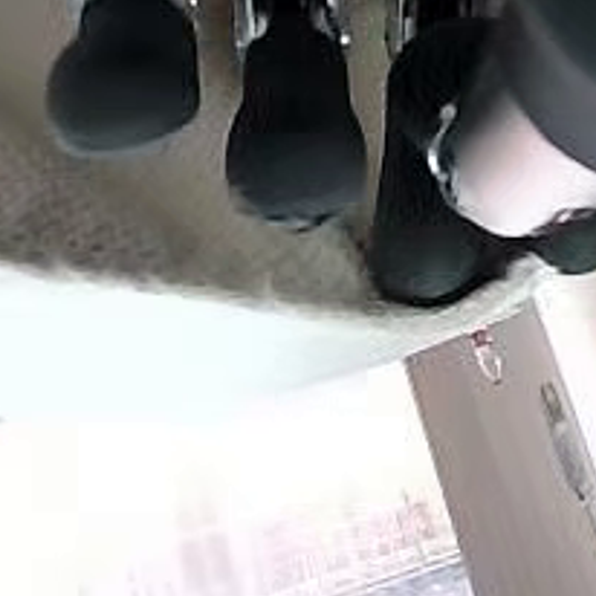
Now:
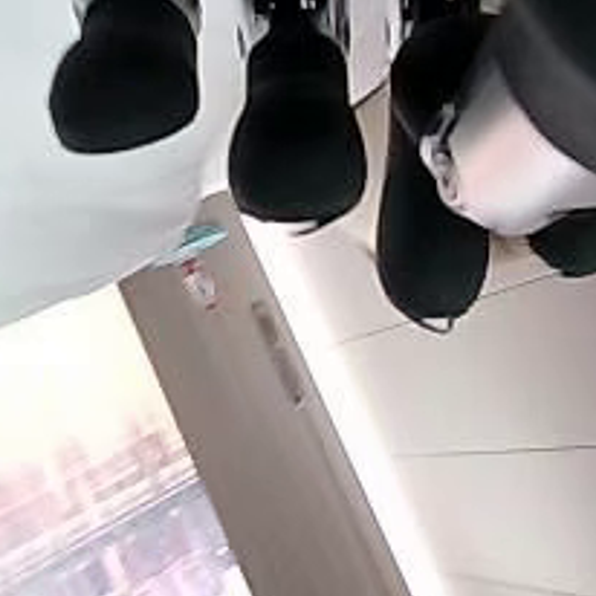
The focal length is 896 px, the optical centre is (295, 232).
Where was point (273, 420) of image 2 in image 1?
[552, 514]
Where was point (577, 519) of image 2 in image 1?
out of view
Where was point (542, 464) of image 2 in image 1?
out of view
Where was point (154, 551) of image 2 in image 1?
out of view
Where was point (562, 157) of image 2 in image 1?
on the gripper
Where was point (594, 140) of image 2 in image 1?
on the gripper
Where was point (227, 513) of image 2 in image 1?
out of view
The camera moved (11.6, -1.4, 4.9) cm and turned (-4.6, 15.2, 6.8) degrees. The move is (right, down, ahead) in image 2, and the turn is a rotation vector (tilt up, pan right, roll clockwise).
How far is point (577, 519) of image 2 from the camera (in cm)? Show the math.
In image 1: out of view, so can't triangulate
Estimated depth ≈ 149.1 cm
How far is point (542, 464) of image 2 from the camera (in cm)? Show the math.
In image 1: out of view, so can't triangulate
Estimated depth ≈ 150.3 cm
